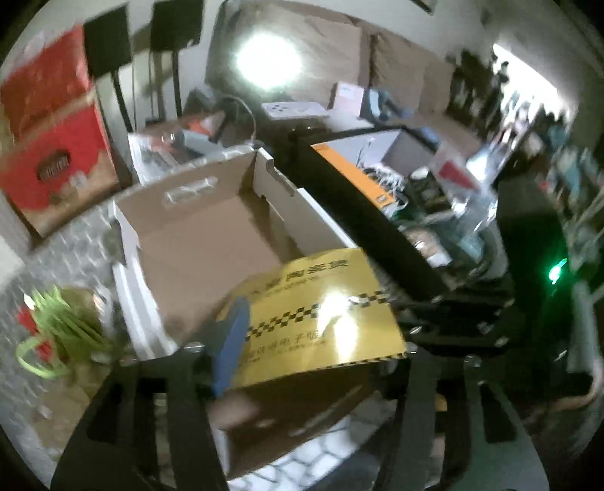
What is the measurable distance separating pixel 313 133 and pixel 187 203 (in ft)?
1.112

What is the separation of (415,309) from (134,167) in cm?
63.3

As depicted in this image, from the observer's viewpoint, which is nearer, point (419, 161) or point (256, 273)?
point (256, 273)

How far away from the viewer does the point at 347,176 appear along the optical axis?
271mm

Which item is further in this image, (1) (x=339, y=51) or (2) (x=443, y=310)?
(1) (x=339, y=51)

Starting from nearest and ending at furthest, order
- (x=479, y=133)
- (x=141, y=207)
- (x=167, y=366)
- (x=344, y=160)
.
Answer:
(x=167, y=366)
(x=141, y=207)
(x=344, y=160)
(x=479, y=133)

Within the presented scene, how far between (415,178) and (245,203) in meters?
0.272

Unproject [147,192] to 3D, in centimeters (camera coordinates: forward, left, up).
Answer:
(19.6, 15.5, 5.1)

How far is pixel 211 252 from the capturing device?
0.754 ft

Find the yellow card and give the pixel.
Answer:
(321, 317)

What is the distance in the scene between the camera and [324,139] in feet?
1.041

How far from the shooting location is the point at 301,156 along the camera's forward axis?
30.2 centimetres

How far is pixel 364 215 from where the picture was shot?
25.5 cm

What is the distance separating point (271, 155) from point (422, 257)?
450mm

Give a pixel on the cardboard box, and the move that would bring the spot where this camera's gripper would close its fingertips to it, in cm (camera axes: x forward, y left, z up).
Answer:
(200, 242), offset (10.4, 10.6, 3.6)

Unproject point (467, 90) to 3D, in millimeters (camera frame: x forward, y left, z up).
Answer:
(1531, -1721, 1576)

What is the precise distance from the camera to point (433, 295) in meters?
0.213

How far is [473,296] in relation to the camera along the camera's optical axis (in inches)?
5.41

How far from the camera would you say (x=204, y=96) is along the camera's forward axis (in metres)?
0.720
